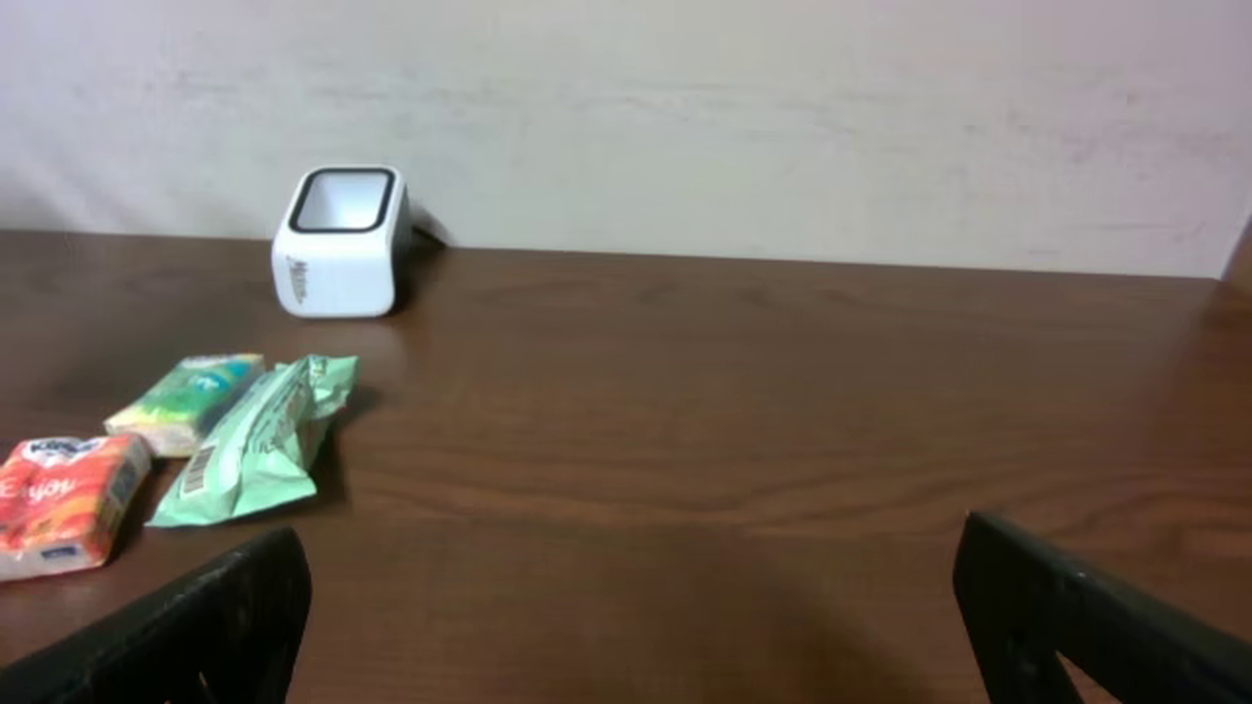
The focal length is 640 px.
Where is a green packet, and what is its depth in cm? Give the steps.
Location: (245, 472)
Edges: (215, 523), (344, 358)
Apparent size = sqrt((344 - 215)^2 + (523 - 358)^2) = 209 px
Physical size: about 10.6 cm
Distance = focal length * physical size / apparent size = 640 * 10.6 / 209 = 32.5 cm
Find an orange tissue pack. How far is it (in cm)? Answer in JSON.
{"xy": [71, 478], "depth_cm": 29.6}
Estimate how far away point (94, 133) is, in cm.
58.0
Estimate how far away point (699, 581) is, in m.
0.290
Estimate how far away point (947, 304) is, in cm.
53.6
